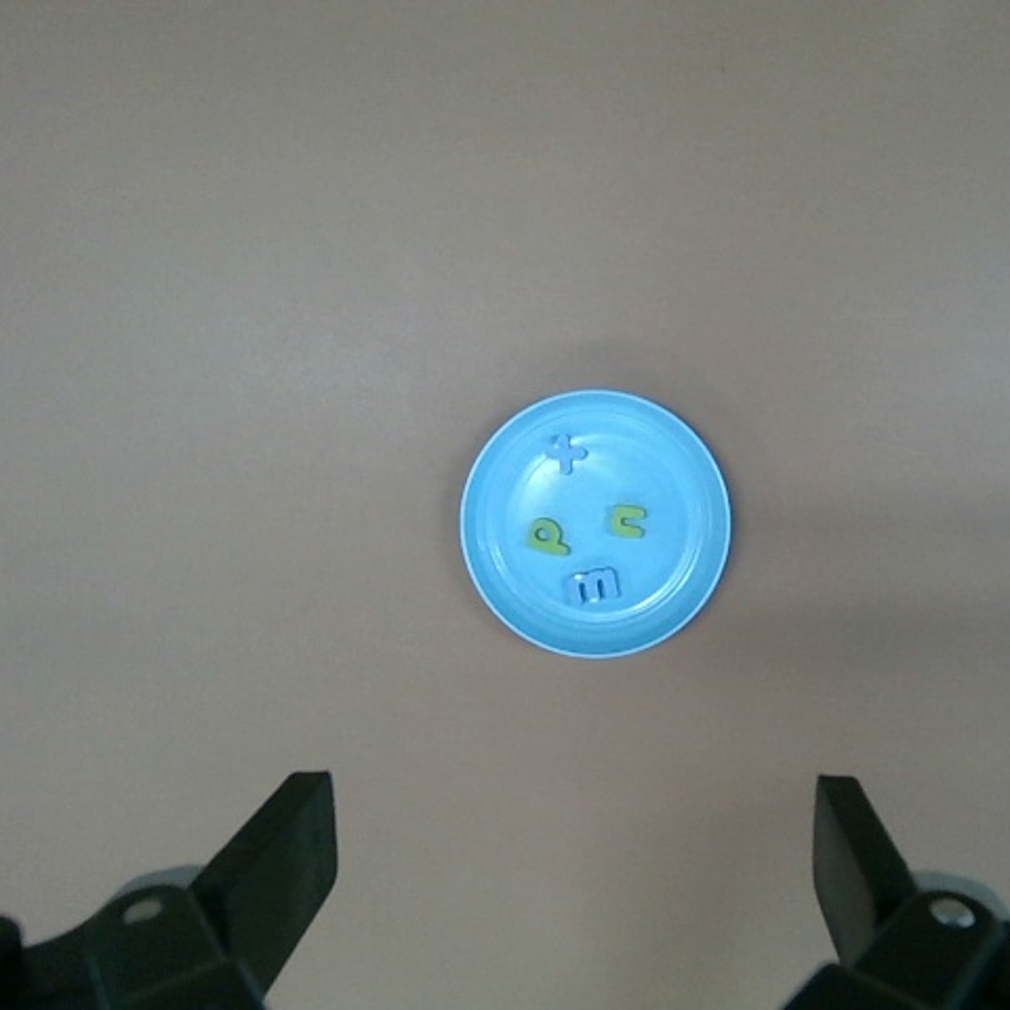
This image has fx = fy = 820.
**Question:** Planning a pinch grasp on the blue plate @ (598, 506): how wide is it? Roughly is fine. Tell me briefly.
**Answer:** The blue plate @ (598, 506) measures 20 centimeters across.

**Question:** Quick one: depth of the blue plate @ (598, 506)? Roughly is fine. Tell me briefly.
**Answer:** From the lens, the blue plate @ (598, 506) is about 62 centimeters away.

